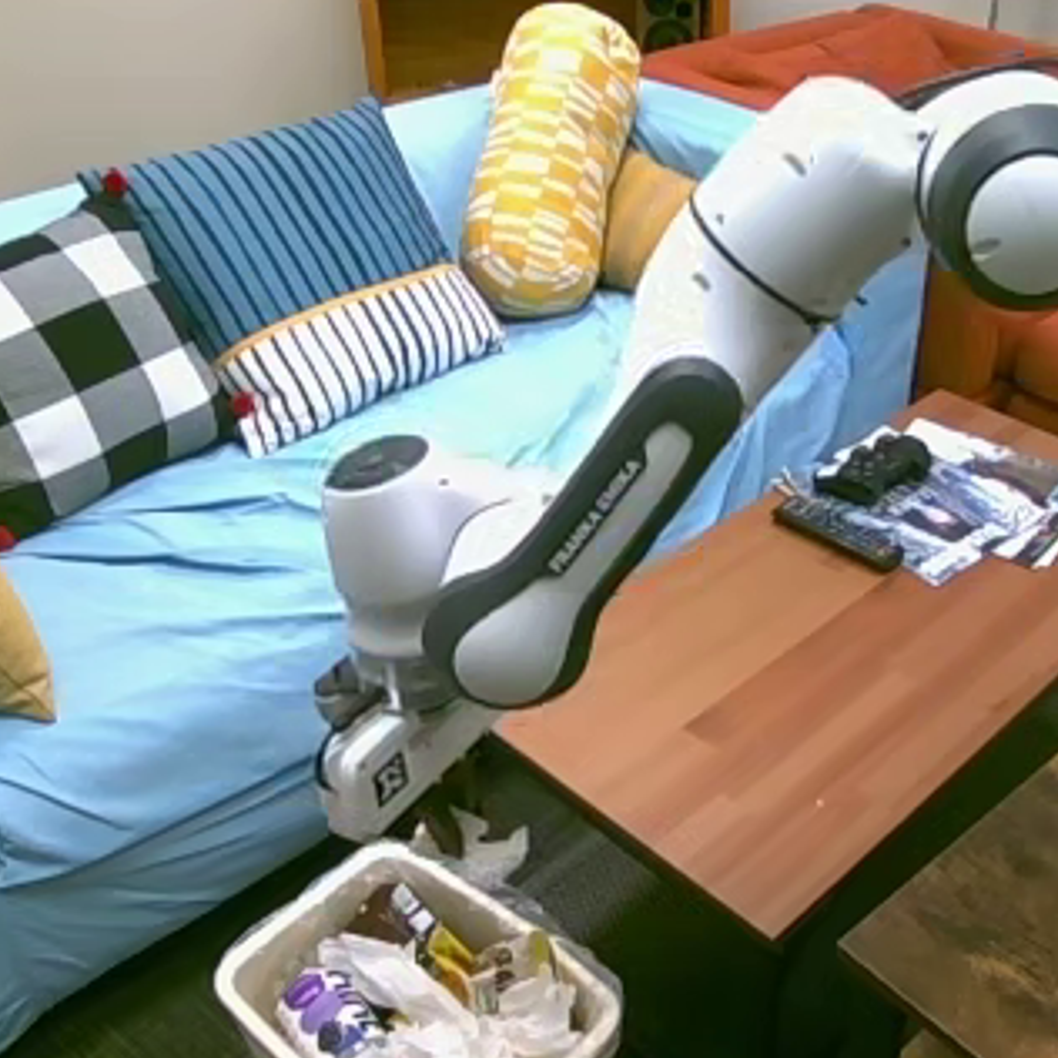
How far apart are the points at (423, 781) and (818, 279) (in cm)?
46.3
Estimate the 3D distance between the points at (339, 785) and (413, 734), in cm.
6.4
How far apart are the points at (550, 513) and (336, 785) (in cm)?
26.8
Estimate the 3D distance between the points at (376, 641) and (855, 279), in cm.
39.5
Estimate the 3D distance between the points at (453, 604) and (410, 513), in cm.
8.6
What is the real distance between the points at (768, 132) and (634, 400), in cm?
16.4
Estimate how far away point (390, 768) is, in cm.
91.5
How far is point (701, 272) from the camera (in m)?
0.74
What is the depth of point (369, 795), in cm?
89.7
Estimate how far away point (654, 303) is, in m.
0.76
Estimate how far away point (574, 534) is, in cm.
76.0
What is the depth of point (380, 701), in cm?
90.4
